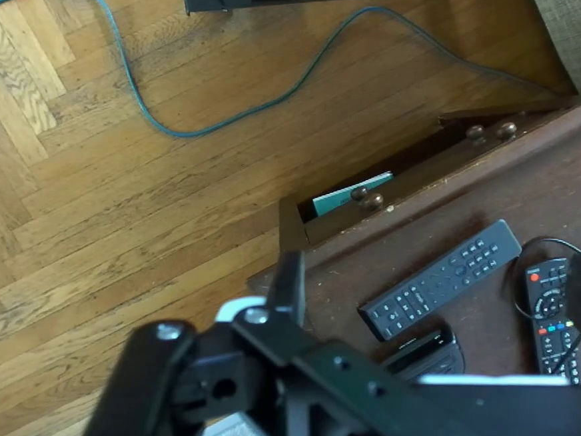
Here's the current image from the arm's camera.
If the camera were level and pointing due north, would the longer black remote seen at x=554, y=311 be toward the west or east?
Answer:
east
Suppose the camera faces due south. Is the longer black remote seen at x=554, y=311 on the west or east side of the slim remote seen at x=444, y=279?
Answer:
west
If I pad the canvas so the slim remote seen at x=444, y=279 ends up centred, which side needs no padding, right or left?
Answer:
left
